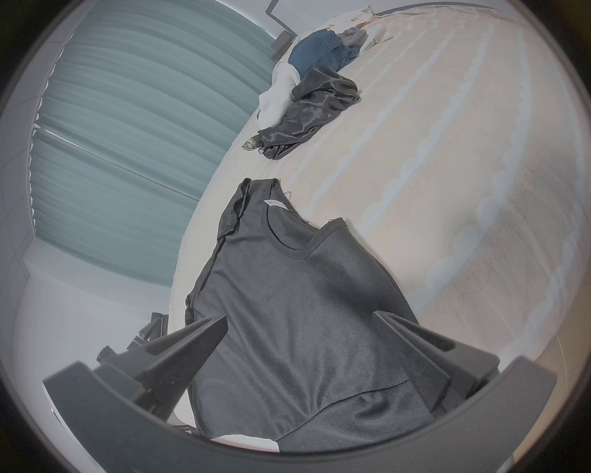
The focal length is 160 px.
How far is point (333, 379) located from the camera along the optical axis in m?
0.101

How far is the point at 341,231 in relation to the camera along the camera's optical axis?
0.451 ft

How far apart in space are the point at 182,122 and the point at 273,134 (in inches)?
55.76

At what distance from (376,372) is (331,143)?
0.261 meters

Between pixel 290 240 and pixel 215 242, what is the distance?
33.3cm

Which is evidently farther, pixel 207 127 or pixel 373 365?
pixel 207 127

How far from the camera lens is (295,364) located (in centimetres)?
13.0

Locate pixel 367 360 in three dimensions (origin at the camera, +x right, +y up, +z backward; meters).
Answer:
(0.053, -0.090, -0.092)

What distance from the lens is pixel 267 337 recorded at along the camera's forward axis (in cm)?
16.8

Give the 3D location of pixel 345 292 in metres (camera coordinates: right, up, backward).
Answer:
(0.042, -0.046, -0.124)

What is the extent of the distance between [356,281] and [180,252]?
4.810 feet

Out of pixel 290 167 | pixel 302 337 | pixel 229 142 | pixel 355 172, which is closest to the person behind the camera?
pixel 302 337

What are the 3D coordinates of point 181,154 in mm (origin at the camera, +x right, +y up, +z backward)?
(-1046, 761, -1177)

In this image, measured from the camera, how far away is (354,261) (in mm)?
124

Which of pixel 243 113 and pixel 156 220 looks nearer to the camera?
pixel 243 113

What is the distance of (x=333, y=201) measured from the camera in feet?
0.572

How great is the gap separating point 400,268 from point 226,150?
165.8 centimetres

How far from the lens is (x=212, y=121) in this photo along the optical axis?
1.110 meters

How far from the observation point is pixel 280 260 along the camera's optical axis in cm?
20.1

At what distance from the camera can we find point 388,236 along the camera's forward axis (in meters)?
0.119

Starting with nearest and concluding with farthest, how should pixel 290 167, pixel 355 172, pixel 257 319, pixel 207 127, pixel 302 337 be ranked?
pixel 302 337
pixel 355 172
pixel 257 319
pixel 290 167
pixel 207 127

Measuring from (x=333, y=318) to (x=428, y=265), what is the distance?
85 mm

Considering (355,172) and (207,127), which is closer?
(355,172)
